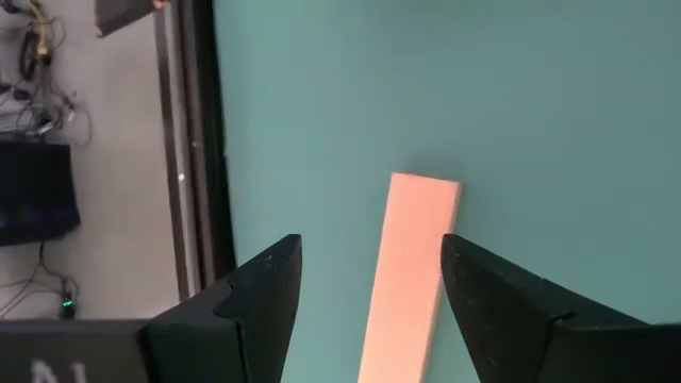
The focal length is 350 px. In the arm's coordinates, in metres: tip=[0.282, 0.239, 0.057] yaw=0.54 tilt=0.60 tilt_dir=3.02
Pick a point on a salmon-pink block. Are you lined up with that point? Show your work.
Salmon-pink block: at (410, 278)
Going straight down, the gripper lands at: (415, 239)
Gap right in the picture ≈ -0.002 m
Gap up in the picture ≈ -0.017 m
Picture right, in the arm's axes = (cos(yaw), sin(yaw)) = (cos(0.54), sin(0.54)) = (0.858, 0.514)
Picture up, in the arm's axes = (-sin(yaw), cos(yaw)) = (-0.514, 0.858)
Move = gap right × picture right + gap up × picture up = -0.002 × (0.858, 0.514) + (-0.017) × (-0.514, 0.858) = (0.007, -0.016) m
New position = tip + move = (0.282, 0.239) + (0.007, -0.016) = (0.289, 0.223) m
Length of the move = √(0.007² + (-0.016)²) = 0.017 m
Lined up (within 0.02 m)? 0.017 < 0.02, so yes
